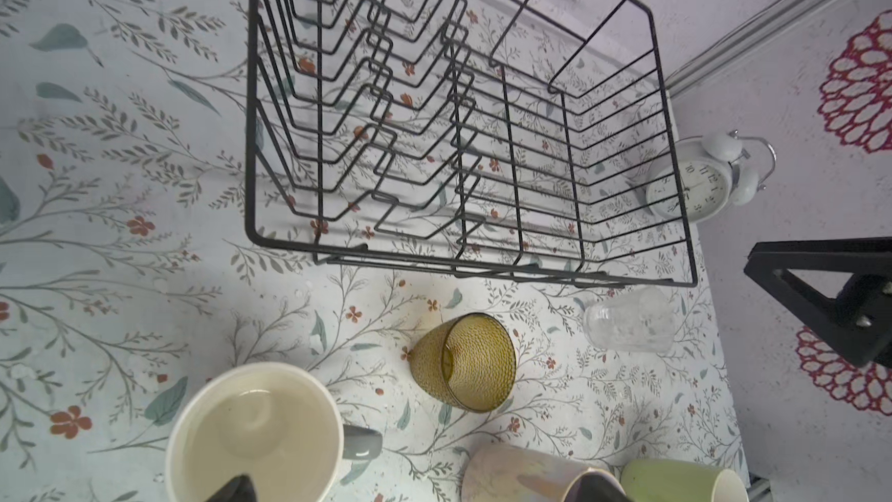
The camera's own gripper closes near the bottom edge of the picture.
1. Up or down from the gripper's aim in the wrist cam: how far to the mug at [694, 497]? (Unit: cm) A rough figure will do.
25 cm down
2. Would lining up on the mug at [694, 497] mean heading right? Yes or no?
Yes
3. How far in front of the end effector tip, along its axis, is the mug at [694, 497]? (Unit: cm) A rough figure will do.
17 cm
